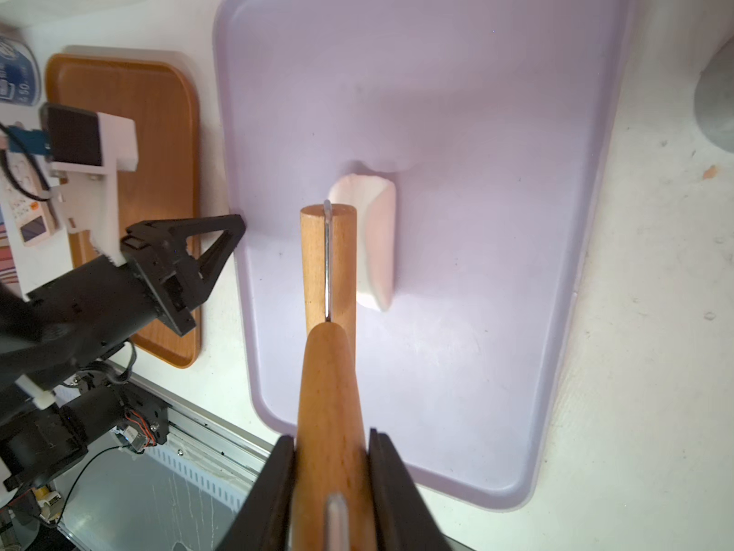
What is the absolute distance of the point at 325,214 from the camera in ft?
0.496

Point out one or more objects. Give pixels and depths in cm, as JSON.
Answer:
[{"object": "purple tray", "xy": [482, 334], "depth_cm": 24.4}, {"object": "dough", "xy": [379, 239], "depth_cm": 24.5}, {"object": "wooden rolling pin", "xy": [314, 267], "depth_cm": 15.2}]

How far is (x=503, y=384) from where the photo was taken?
25.0 centimetres

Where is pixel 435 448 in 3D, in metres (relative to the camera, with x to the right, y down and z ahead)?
(0.059, 0.144, 0.283)

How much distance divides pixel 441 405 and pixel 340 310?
0.162m

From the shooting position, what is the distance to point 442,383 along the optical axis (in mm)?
265

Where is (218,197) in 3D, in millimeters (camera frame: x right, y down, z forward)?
(-148, -72, 292)

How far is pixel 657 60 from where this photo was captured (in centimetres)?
18.1

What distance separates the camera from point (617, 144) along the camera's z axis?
0.637 feet

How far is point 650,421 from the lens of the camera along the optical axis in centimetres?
22.6

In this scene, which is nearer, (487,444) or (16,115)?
(487,444)

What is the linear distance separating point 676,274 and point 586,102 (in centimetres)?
10.9

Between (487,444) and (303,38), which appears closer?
(303,38)

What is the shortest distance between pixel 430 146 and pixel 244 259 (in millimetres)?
195

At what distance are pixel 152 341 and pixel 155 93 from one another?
27.4 centimetres

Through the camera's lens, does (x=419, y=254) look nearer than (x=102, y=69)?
Yes

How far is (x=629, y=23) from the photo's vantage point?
0.591 feet

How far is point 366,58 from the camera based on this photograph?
22.1 cm
